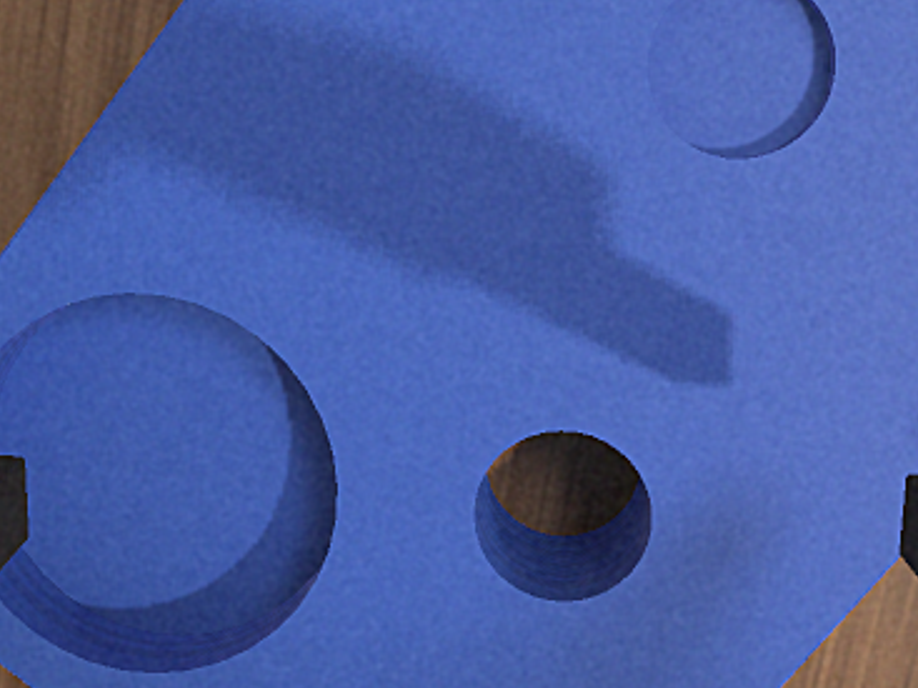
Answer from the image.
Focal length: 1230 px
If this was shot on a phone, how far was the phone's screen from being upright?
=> around 77°
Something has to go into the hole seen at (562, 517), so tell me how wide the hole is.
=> around 2.4cm
